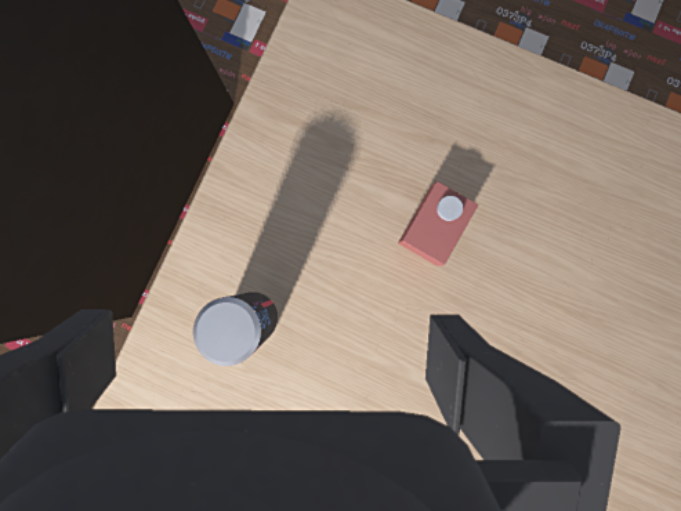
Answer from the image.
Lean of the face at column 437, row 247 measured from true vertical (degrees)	90°
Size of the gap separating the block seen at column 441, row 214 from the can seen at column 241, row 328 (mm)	144 millimeters
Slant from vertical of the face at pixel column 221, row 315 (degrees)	90°
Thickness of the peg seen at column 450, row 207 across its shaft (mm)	24 millimeters
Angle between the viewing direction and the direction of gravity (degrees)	3°
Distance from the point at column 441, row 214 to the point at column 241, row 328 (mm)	223 millimeters
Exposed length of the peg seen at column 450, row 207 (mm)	7 millimeters
